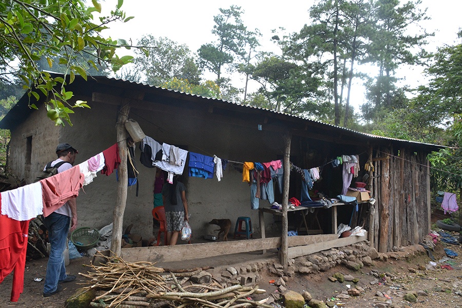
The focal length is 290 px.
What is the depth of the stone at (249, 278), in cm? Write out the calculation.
Edges: (240, 278), (257, 278)
Actual span ≈ 31.0 cm
Apparent span = 257 - 240 = 17 px
Distance from the camera = focal length · actual span / apparent span = 290 · 31.0 / 17 = 528.8 cm
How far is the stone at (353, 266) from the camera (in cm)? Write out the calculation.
Edges: (345, 263), (360, 267)
Actual span ≈ 39.0 cm
Apparent span = √((360 - 345)² + (267 - 263)²) = 16 px
Distance from the camera = focal length · actual span / apparent span = 290 · 39.0 / 16 = 706.9 cm
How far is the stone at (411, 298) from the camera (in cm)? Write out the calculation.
Edges: (403, 296), (417, 300)
Actual span ≈ 29.3 cm
Apparent span = √((417 - 403)² + (300 - 296)²) = 15 px
Distance from the camera = focal length · actual span / apparent span = 290 · 29.3 / 15 = 566.5 cm
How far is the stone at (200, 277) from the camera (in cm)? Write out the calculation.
Edges: (189, 277), (212, 276)
Actual span ≈ 35.4 cm
Apparent span = √((212 - 189)² + (277 - 276)²) = 23 px
Distance from the camera = focal length · actual span / apparent span = 290 · 35.4 / 23 = 446.3 cm
